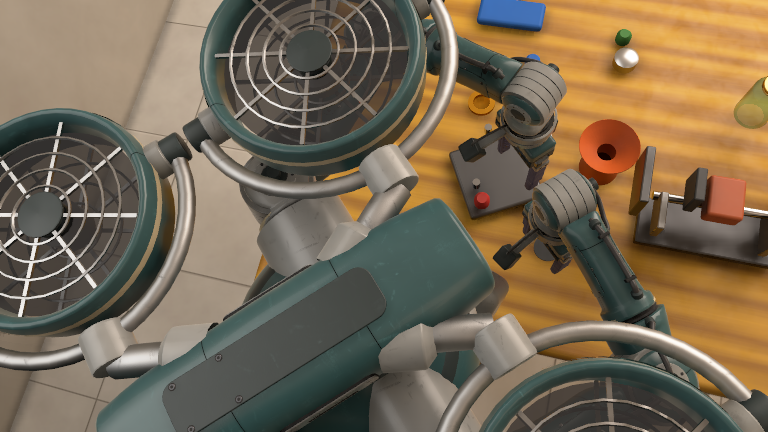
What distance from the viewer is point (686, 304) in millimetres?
1037

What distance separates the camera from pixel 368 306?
53.4 centimetres

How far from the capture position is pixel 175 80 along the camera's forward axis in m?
2.244

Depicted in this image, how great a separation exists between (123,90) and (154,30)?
0.274 meters

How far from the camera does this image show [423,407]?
60.0 centimetres

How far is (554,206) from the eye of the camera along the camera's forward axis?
683 millimetres

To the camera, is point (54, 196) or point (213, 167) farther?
point (213, 167)

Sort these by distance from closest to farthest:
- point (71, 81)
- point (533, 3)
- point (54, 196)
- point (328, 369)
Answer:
point (328, 369) → point (54, 196) → point (533, 3) → point (71, 81)

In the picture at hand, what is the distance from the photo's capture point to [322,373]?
0.529 meters

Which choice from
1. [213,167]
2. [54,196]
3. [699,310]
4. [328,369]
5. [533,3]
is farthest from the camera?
[213,167]

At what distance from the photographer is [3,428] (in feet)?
6.291

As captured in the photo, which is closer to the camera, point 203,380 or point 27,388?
point 203,380

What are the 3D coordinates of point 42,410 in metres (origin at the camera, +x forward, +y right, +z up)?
(1.951, -1.084, -0.617)

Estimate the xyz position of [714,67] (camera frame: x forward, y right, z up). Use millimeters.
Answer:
(1152, 620, 278)

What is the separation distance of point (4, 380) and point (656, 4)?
80.55 inches

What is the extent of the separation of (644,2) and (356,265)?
971 mm

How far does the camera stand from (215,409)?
52.6cm

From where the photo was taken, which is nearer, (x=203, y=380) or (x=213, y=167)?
(x=203, y=380)

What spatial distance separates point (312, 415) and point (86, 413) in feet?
5.552

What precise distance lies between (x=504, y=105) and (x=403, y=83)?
16.9cm

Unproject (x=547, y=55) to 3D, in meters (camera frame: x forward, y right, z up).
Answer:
(1.207, 0.321, 0.315)

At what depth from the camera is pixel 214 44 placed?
65.4 centimetres

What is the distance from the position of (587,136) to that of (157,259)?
73.9 centimetres
